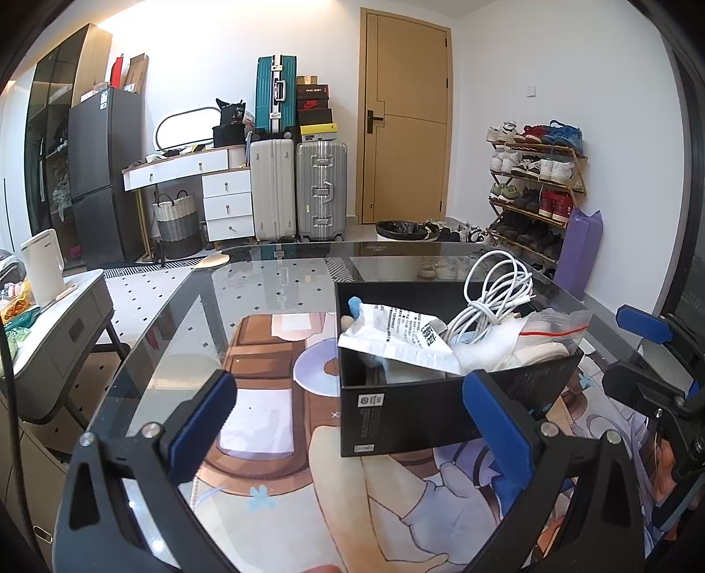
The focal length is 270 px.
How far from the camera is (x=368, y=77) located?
5.899 ft

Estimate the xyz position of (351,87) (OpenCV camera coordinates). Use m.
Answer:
(0.005, -1.752, 1.822)

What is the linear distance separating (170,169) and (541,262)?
252.3 centimetres

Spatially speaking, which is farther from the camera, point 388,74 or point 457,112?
point 457,112

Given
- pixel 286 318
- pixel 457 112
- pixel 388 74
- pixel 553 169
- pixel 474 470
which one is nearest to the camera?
pixel 474 470

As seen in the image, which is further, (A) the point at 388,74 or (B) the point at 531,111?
(A) the point at 388,74

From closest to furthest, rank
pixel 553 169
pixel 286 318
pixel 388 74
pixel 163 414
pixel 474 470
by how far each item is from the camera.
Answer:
1. pixel 474 470
2. pixel 163 414
3. pixel 286 318
4. pixel 553 169
5. pixel 388 74

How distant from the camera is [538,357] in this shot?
0.137 m

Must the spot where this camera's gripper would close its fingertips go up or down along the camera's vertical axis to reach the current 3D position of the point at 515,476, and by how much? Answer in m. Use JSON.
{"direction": "down", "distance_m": 0.018}

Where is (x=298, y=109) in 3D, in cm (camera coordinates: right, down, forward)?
(-37.0, -129.8, 157.2)

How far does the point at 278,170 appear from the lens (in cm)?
162.2

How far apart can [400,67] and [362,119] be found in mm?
680

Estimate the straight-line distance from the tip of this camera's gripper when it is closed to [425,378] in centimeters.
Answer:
4.6

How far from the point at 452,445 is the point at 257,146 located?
1849 mm

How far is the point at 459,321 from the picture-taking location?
0.200 m

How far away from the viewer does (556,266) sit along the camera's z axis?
1.239m

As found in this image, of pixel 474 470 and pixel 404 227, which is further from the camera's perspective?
pixel 404 227

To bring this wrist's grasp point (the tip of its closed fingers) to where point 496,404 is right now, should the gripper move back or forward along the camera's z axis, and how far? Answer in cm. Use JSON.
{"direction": "back", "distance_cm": 5.2}

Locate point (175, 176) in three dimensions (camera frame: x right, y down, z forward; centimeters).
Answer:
(-119.7, -79.6, 144.0)

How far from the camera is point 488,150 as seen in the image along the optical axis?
182.4cm

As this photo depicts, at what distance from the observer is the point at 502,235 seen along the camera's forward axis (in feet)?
5.269

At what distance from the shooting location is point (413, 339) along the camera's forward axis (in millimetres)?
154

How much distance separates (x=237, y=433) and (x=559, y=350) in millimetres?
235

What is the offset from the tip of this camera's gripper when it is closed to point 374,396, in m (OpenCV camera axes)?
(0.012, 0.017, -0.002)

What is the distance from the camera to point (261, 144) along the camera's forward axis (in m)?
1.508

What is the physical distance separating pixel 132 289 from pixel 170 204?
0.644m

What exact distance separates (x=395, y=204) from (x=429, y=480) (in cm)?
254.6
